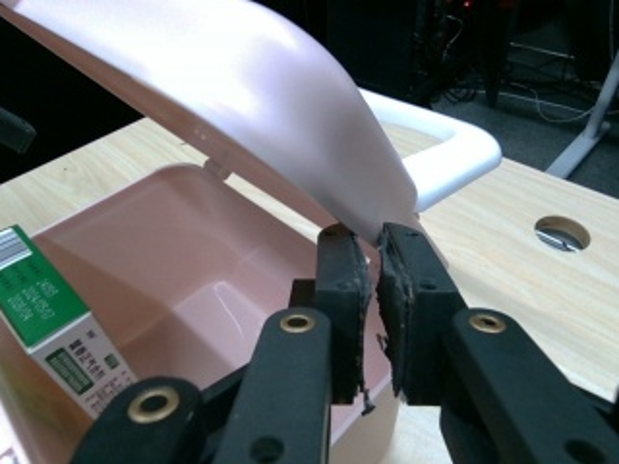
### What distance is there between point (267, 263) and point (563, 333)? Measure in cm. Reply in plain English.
Looks like 23.8 centimeters.

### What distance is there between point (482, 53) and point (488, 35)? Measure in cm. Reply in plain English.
Looks like 12.3 centimeters.

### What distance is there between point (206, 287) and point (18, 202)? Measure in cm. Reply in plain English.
Looks like 28.5 centimeters.

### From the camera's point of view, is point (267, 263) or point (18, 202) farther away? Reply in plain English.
Point (18, 202), by depth.

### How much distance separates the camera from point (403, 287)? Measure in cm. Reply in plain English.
Depth: 7.9 centimeters.

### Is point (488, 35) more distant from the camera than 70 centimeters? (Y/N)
Y

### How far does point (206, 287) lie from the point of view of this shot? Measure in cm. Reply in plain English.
Around 38.1 centimeters.

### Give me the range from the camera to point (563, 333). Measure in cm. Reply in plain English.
Around 31.8 centimeters.

